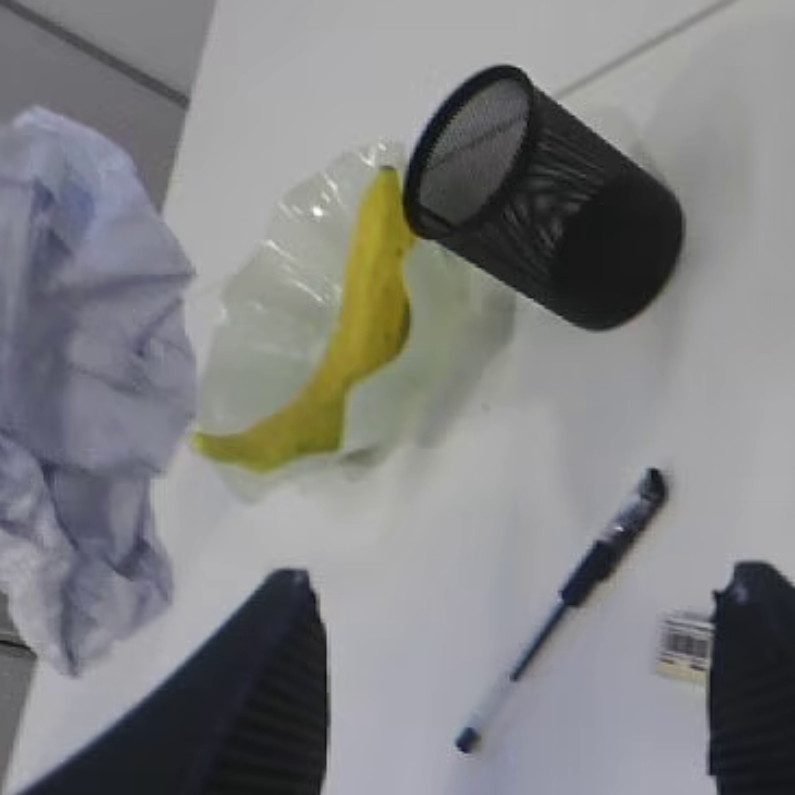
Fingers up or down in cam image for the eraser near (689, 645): down
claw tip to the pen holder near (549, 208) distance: 0.339 m
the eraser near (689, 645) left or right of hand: right
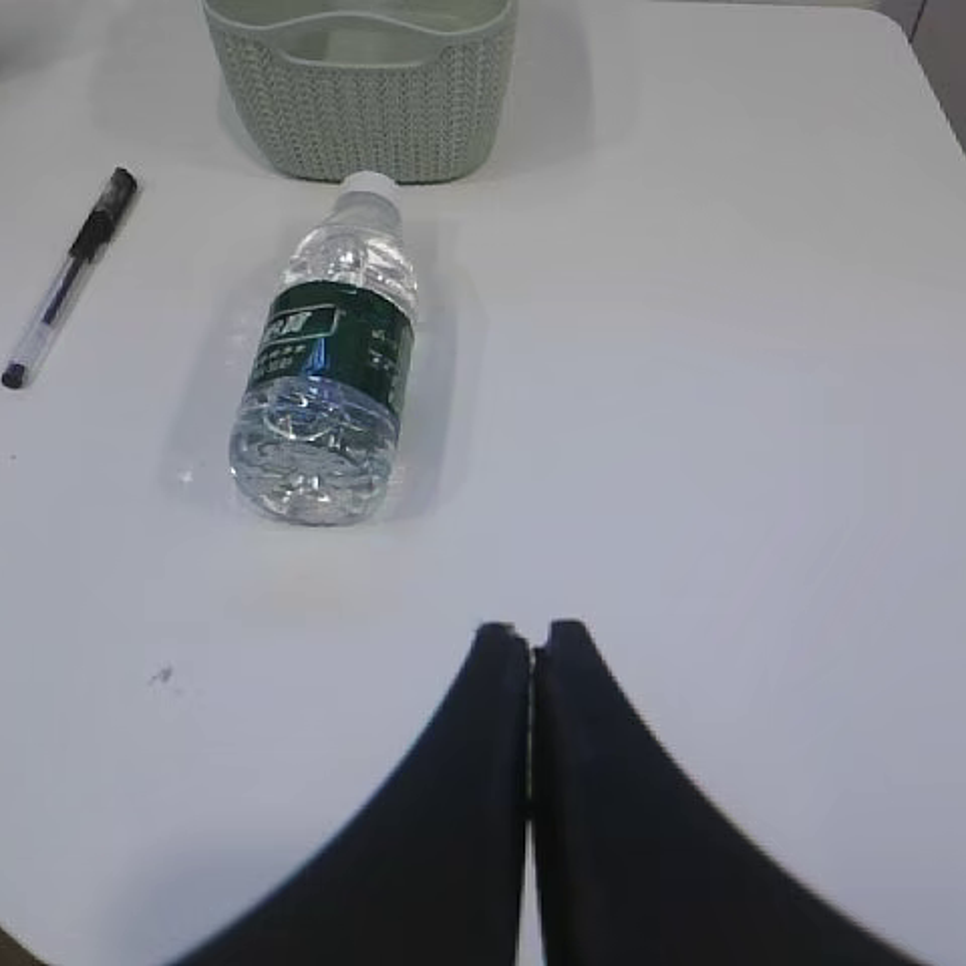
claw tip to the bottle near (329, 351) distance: 0.271 m
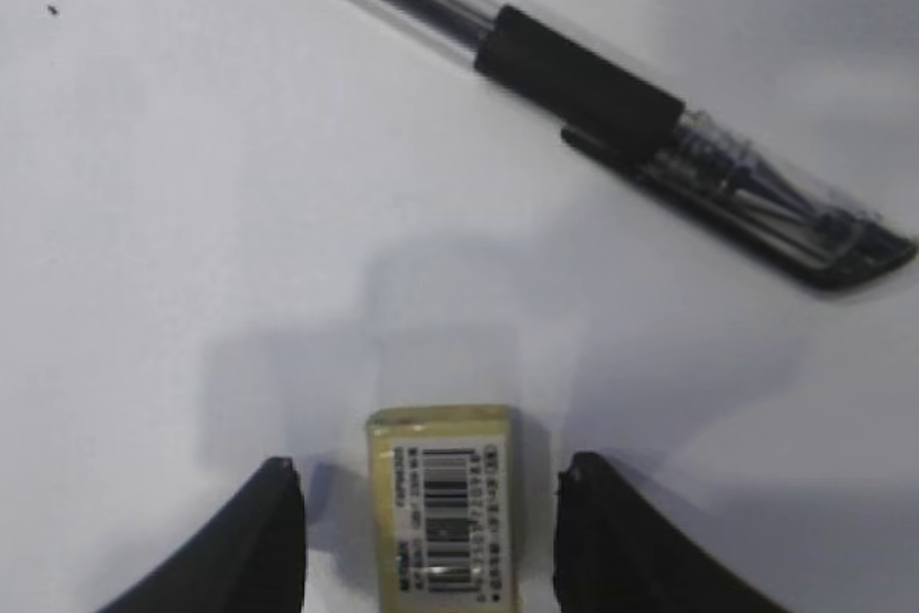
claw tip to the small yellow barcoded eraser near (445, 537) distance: 0.011 m
